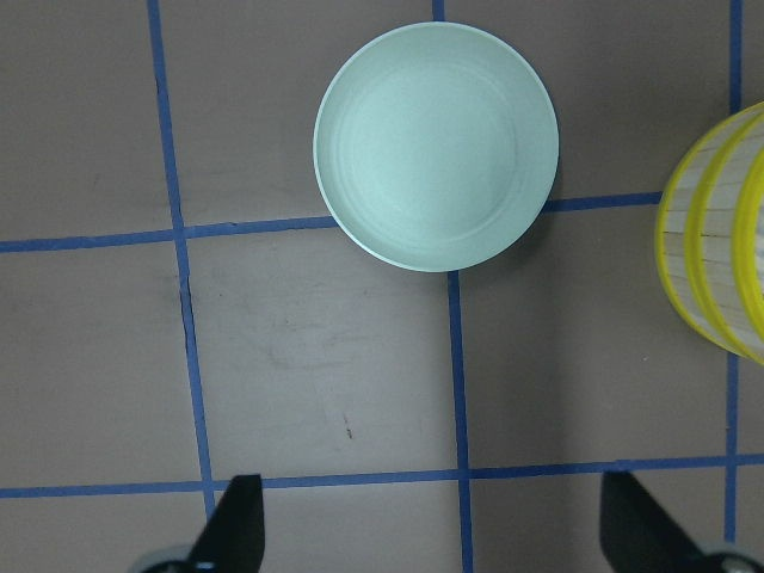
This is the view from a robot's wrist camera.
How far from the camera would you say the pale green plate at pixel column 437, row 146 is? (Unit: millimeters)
471 mm
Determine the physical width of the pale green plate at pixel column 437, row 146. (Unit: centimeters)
19.9 cm
